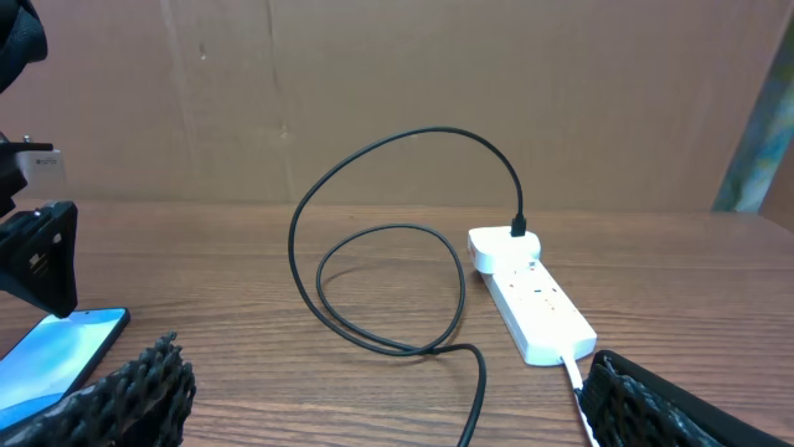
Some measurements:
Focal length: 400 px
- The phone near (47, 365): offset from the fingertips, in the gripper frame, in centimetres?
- Move 28 cm left, 17 cm down and 17 cm forward.
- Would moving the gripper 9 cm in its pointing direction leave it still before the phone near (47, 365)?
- yep
